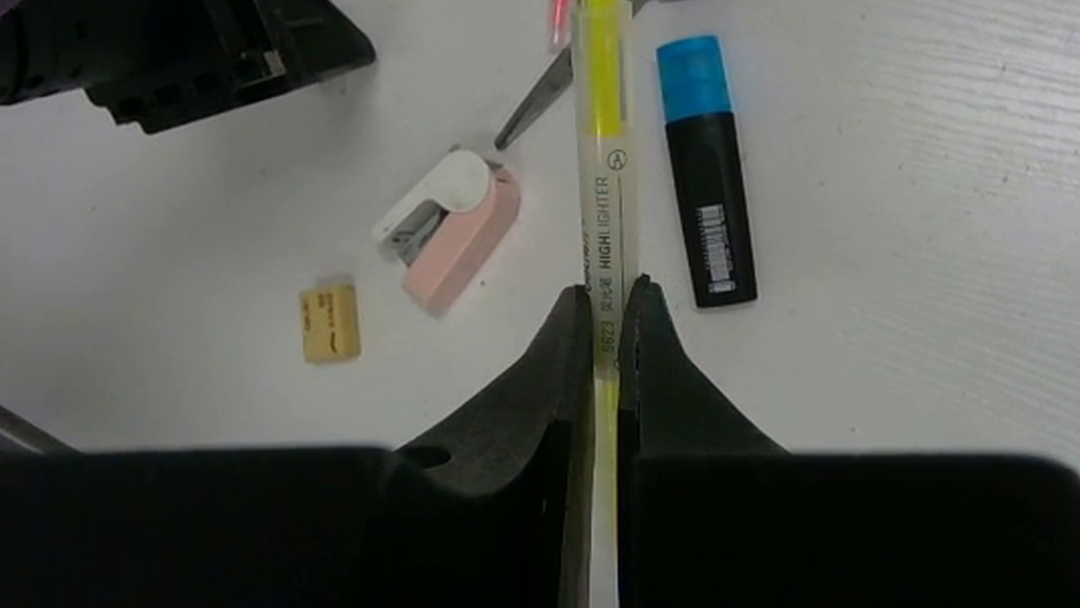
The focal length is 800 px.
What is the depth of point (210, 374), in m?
0.379
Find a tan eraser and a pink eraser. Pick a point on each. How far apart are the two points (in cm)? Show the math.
Tan eraser: at (328, 322), depth ≈ 34.9 cm
Pink eraser: at (451, 235), depth ≈ 32.1 cm
Gap across the image ≈ 7.3 cm
Depth gap = 34.9 − 32.1 = 2.8 cm
Straight-line distance = √(gap across the image² + depth gap²) = √(7.3² + 2.8²) = 7.8 cm
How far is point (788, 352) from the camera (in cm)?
29.9
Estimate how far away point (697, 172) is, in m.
0.304
